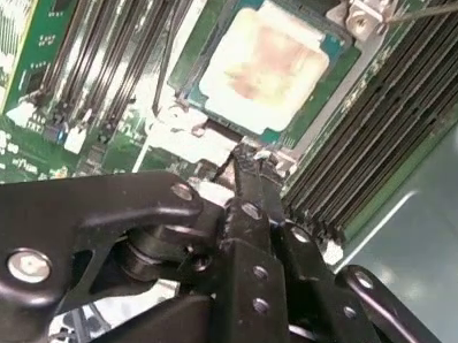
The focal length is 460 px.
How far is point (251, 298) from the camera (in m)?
0.08
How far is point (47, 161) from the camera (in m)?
0.22
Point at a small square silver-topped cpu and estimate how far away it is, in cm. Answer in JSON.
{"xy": [264, 62], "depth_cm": 18.4}
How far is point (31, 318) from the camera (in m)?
0.07
